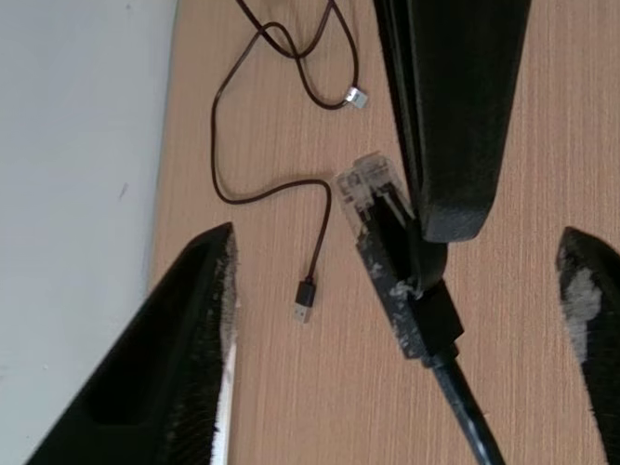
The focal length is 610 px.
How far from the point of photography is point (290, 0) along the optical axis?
0.504 metres

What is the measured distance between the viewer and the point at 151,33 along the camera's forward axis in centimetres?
56.5

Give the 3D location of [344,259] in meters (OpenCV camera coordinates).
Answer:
(0.024, 0.018, 0.413)

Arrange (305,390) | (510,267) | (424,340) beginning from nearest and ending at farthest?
(424,340)
(510,267)
(305,390)

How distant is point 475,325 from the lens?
34.6 centimetres

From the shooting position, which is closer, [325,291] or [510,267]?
[510,267]

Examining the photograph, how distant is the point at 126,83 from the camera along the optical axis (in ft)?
1.772

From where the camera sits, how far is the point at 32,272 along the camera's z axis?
46.4cm

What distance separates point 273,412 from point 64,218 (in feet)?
0.743

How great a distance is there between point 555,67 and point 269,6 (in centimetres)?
25.8

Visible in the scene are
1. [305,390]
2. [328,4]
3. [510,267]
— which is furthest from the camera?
[328,4]

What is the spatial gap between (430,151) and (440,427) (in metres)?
0.280

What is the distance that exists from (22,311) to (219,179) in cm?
17.9

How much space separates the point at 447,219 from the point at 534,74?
0.952ft

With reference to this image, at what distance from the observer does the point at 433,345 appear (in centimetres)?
12.2

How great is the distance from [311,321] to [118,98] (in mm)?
268

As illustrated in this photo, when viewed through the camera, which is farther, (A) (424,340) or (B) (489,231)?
(B) (489,231)

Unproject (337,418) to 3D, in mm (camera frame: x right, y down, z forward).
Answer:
(18, 121, 386)

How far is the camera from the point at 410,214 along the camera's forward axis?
0.391 ft

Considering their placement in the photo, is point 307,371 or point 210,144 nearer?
point 307,371

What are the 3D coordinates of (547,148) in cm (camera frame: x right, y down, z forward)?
(13.8, -4.9, 34.6)

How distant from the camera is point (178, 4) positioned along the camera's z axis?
0.591 metres

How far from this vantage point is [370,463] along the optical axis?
0.364 m
